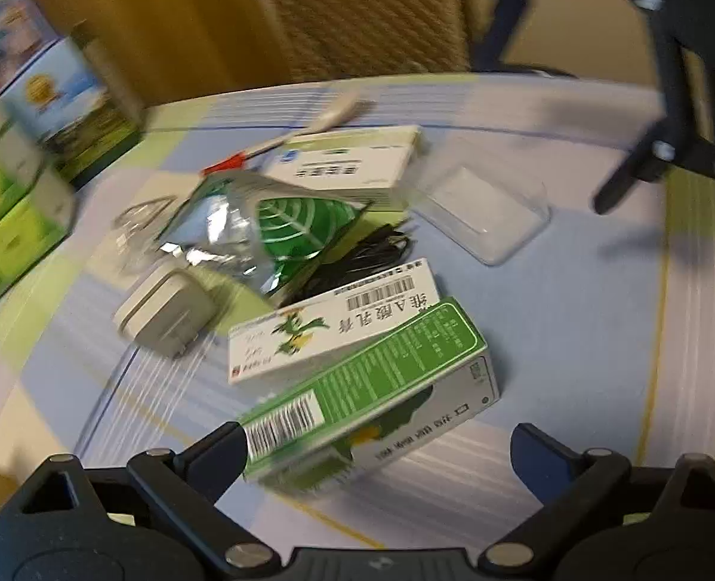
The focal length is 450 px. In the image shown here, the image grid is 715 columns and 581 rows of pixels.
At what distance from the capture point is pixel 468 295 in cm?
24.7

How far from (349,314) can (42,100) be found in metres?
0.551

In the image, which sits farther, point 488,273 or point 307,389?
point 488,273

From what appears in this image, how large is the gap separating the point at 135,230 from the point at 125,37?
546 millimetres

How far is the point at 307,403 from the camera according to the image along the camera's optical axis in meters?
0.177

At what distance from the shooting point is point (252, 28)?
0.906m

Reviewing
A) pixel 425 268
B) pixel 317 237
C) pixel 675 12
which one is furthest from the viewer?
pixel 317 237

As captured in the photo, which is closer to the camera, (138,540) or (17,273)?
(138,540)

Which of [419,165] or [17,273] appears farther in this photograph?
[17,273]

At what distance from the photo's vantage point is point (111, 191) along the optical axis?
0.509 m

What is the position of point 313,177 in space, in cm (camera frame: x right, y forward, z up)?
(-3.3, 32.3, 8.4)

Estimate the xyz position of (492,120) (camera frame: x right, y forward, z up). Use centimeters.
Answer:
(10.7, 33.2, 13.9)

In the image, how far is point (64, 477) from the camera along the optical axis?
7.4 cm

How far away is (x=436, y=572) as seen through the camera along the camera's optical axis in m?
0.054

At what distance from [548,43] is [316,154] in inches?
26.64

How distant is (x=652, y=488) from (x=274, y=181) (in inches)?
11.06

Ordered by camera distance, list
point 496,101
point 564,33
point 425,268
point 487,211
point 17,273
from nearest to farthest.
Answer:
1. point 425,268
2. point 487,211
3. point 496,101
4. point 17,273
5. point 564,33

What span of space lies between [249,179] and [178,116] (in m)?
0.366

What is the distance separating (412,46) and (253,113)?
1.522ft

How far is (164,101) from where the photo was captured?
29.85 inches

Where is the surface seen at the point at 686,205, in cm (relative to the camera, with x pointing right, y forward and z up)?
(21.0, 22.6, 5.9)

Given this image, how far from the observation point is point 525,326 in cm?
22.3

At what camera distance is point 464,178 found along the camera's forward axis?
0.302m
